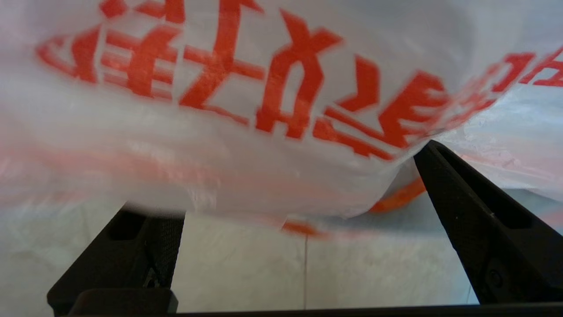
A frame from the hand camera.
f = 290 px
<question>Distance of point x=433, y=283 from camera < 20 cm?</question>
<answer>no</answer>
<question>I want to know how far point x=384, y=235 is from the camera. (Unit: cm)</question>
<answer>45.5 cm</answer>
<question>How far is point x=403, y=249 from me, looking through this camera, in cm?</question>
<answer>46.8 cm</answer>
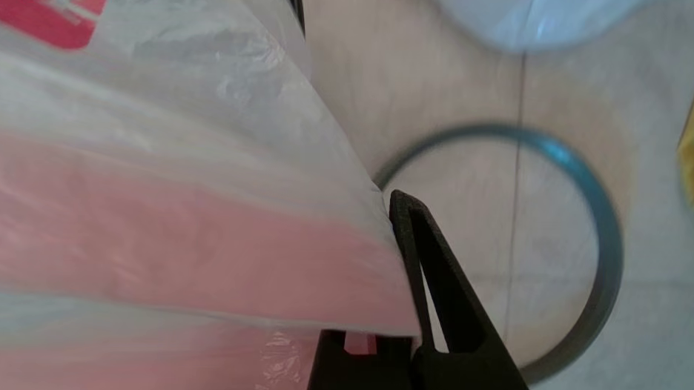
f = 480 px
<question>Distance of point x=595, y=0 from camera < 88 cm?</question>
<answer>yes</answer>
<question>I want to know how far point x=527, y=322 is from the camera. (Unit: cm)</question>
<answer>45.4 cm</answer>
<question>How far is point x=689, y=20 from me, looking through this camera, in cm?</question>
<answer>45.0 cm</answer>
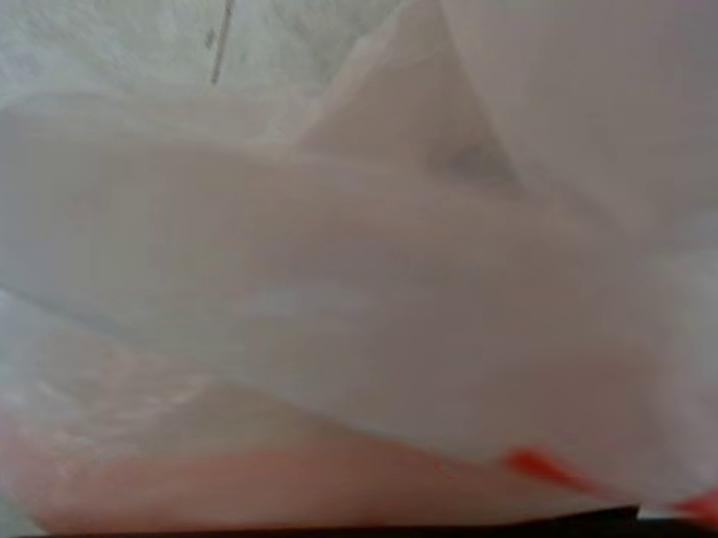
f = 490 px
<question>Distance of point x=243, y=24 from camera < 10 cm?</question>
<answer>no</answer>
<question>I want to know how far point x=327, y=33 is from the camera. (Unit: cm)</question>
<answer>29.9 cm</answer>
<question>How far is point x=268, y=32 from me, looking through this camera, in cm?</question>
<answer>29.8 cm</answer>
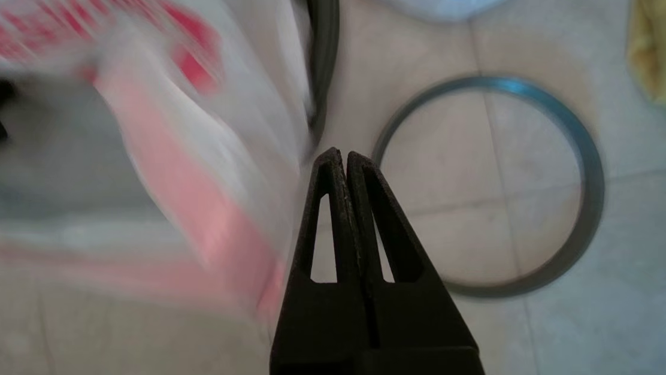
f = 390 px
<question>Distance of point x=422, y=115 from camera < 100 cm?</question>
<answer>yes</answer>
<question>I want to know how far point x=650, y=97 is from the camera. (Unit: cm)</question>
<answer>42.2 cm</answer>
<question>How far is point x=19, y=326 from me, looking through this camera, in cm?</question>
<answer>50.3 cm</answer>
